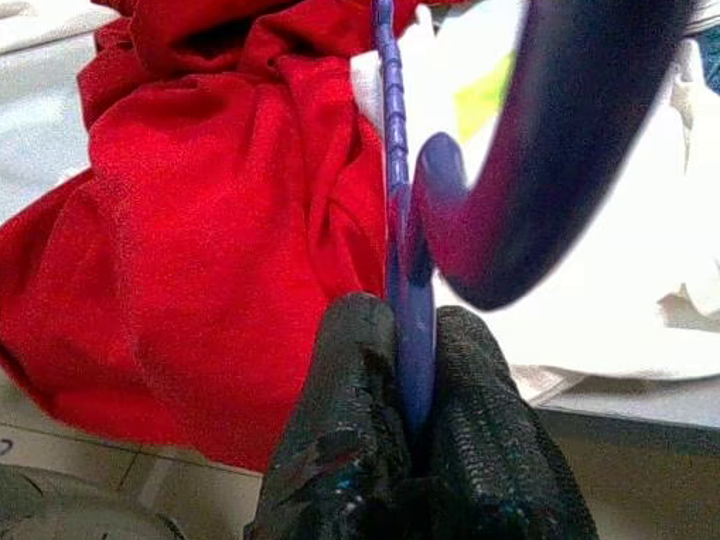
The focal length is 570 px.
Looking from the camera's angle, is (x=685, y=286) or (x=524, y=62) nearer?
(x=524, y=62)

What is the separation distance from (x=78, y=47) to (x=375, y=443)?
43.8 cm

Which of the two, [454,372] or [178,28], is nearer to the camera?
[454,372]

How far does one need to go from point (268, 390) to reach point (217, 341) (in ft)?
0.064

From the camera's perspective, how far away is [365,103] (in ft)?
0.670

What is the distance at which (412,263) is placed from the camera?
3.12 inches

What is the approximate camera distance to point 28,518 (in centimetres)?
38.1

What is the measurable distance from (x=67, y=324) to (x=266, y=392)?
9.5 cm

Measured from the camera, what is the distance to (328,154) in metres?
0.193

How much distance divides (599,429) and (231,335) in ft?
0.387

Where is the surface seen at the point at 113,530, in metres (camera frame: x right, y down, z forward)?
(-0.209, 0.221, 0.471)

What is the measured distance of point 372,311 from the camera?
3.24 inches

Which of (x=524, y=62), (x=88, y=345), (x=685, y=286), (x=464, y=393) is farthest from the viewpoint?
(x=88, y=345)

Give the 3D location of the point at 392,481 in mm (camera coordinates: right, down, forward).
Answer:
(3, 23, 60)

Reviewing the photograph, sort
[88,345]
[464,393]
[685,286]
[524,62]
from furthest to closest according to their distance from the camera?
[88,345] > [685,286] > [464,393] > [524,62]

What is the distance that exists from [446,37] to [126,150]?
13.1cm

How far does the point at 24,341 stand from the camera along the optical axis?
8.24 inches

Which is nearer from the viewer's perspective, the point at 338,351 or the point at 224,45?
the point at 338,351

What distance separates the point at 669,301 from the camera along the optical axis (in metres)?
0.161

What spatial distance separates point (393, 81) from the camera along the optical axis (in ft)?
0.542

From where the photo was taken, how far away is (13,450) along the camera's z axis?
40.15 inches

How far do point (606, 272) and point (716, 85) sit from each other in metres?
0.104

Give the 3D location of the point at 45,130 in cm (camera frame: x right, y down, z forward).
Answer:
(-17.8, -7.8, 32.3)
